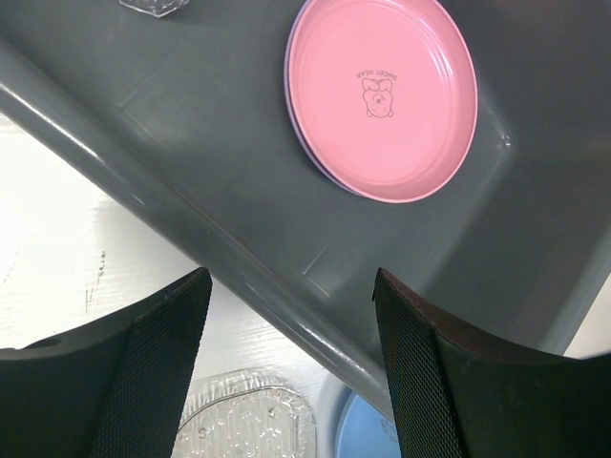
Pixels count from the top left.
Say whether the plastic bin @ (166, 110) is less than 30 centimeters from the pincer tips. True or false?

True.

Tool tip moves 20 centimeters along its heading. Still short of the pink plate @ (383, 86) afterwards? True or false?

True.

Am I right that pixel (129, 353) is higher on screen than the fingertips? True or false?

False.

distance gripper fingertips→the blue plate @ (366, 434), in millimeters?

About 334 millimeters straight-line.

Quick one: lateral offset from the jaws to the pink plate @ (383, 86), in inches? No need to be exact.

About 3 inches right, I think.

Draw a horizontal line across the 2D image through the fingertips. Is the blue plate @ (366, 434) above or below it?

In the 2D image, the blue plate @ (366, 434) is below the fingertips.

